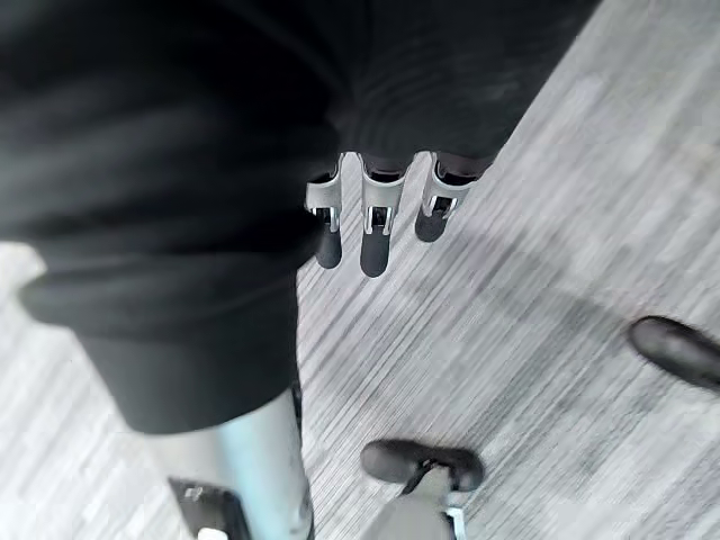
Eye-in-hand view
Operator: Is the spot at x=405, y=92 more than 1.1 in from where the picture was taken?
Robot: Yes
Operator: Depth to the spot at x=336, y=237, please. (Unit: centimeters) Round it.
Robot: 15 cm or so.
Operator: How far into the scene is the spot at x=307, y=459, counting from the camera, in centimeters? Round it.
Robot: Roughly 58 cm.
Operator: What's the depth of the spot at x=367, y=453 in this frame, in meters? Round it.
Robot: The spot at x=367, y=453 sits about 0.55 m away.
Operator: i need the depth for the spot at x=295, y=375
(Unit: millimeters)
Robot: Around 65 mm.
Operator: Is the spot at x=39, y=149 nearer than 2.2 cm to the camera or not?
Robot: No
